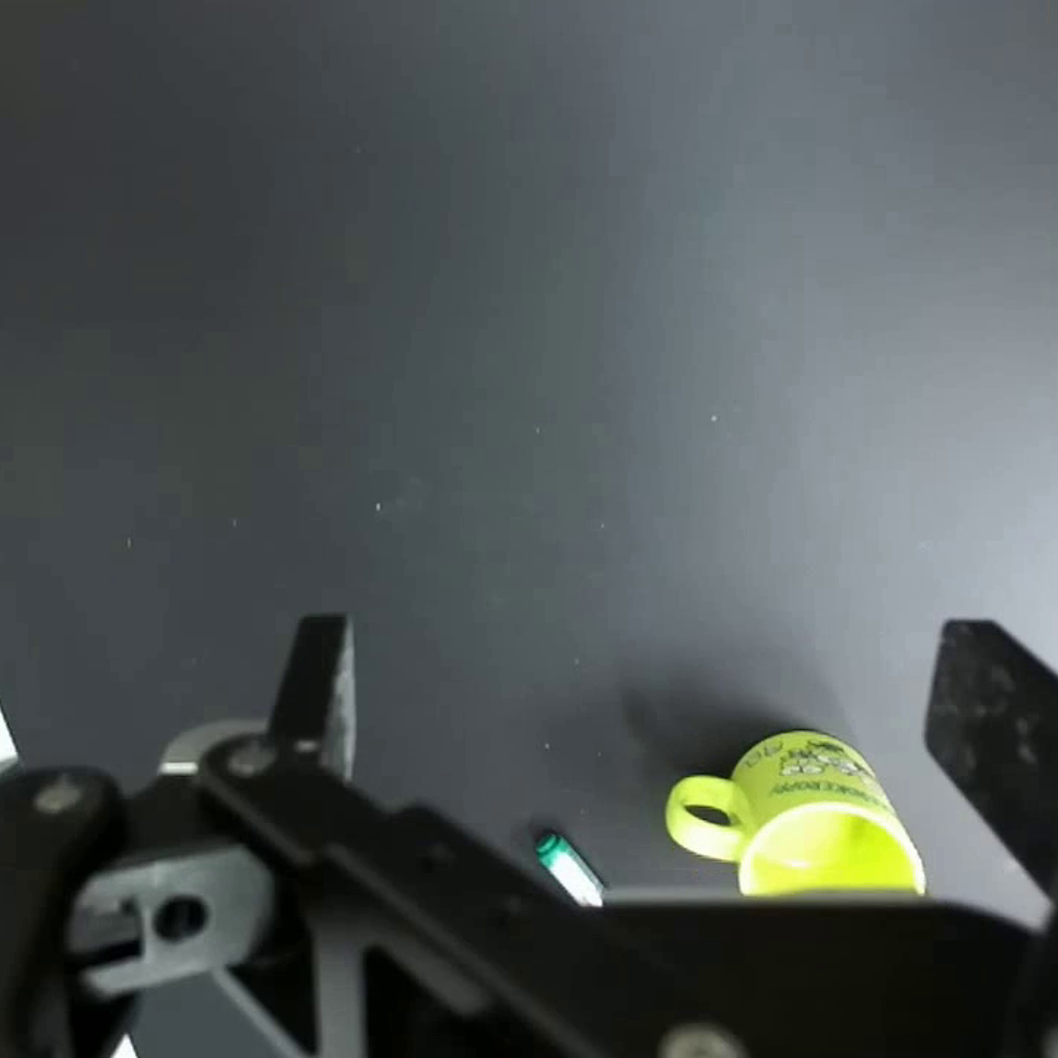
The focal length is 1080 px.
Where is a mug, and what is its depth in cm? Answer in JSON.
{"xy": [841, 847], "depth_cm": 58.0}
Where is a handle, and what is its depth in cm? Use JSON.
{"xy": [704, 791], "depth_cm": 58.6}
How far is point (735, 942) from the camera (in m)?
0.091
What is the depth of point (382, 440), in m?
0.613
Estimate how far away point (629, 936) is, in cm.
8.3
